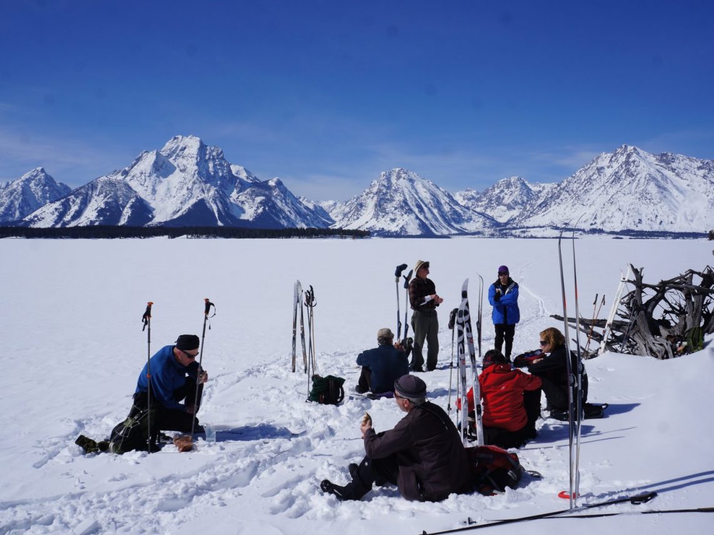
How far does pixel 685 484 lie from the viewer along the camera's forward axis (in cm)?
397

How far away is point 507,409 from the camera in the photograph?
5207mm

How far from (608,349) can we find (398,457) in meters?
7.69

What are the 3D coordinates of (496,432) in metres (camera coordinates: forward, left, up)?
(5.20, -1.57, -1.86)

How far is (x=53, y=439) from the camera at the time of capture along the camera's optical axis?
19.9 ft

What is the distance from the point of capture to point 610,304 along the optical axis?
1812 centimetres

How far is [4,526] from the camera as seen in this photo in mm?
4009

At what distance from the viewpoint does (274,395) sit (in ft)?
25.8

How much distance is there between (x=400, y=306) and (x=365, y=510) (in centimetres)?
1586

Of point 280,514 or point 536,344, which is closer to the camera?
point 280,514

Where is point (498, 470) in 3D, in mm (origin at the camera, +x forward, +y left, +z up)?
(4248, -1302, -1865)

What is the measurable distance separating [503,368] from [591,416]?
178cm

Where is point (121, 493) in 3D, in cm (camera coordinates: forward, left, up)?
(444, 219, -211)

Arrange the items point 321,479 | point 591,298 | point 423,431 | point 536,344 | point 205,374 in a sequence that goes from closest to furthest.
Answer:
point 423,431, point 321,479, point 205,374, point 536,344, point 591,298

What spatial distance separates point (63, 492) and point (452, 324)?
16.7 feet

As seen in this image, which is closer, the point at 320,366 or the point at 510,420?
the point at 510,420

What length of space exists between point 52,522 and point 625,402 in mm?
6779

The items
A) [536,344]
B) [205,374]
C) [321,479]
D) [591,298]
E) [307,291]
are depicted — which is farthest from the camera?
[591,298]

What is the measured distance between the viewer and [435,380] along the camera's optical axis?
8.43 metres

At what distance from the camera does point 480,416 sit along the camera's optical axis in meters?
5.07

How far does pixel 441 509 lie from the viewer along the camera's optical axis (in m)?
3.91

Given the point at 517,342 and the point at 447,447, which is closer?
the point at 447,447

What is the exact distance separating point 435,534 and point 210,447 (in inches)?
120
